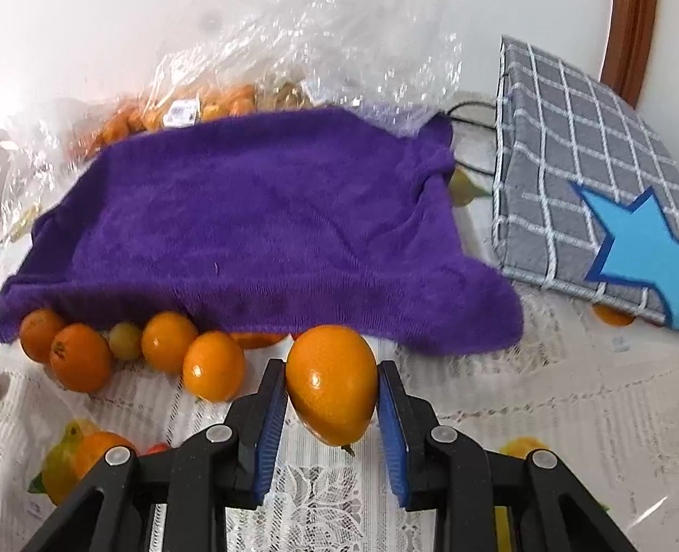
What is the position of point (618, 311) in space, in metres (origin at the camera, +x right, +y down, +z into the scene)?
(0.190, 0.023, 0.173)

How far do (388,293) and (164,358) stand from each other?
0.12 m

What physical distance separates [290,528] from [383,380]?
0.289 feet

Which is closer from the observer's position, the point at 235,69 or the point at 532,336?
the point at 532,336

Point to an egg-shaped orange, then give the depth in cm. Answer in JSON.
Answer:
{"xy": [333, 385], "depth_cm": 9.9}

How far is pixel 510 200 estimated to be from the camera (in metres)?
0.22

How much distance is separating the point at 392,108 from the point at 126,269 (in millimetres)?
251

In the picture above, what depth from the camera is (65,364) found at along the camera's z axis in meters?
0.14

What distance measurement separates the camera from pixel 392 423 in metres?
0.08

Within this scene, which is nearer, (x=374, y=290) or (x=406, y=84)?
(x=374, y=290)

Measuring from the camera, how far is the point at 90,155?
34.3 cm

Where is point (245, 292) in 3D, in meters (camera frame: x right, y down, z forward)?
(-0.047, 0.008, 0.166)

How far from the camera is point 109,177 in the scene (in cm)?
28.9

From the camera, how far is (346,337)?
10.9cm

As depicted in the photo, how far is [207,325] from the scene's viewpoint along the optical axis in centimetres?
18.2

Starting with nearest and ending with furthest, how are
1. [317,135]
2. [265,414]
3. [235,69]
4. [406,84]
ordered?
[265,414]
[406,84]
[317,135]
[235,69]

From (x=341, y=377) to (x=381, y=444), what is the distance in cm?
6.9

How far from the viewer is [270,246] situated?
0.22 m
